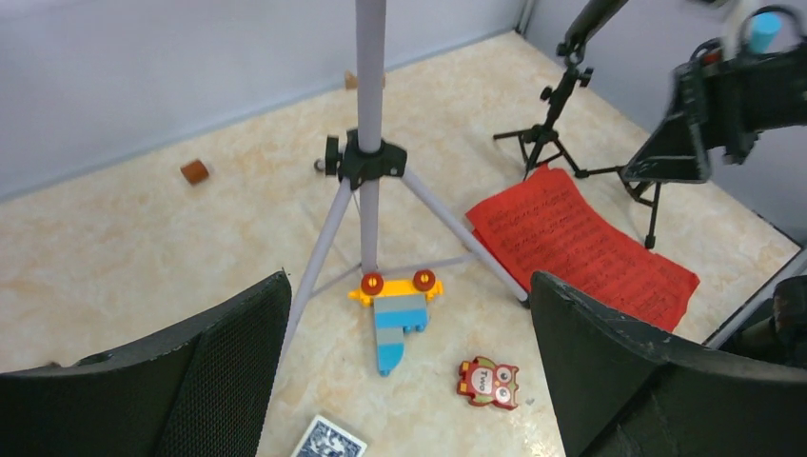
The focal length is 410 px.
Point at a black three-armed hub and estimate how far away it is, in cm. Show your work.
Location: (360, 167)
Endpoints: (325, 148), (398, 176)
Apparent size = √((398 − 325)² + (176 − 148)²) = 78 px
Real size ≈ 6.8 cm
Depth = focal length × real size / apparent size = 410 × 6.8 / 78 = 35.7 cm
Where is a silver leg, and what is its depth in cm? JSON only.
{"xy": [410, 180], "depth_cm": 37.6}
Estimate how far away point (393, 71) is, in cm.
83.5
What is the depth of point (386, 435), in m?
0.459
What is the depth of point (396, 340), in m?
0.485
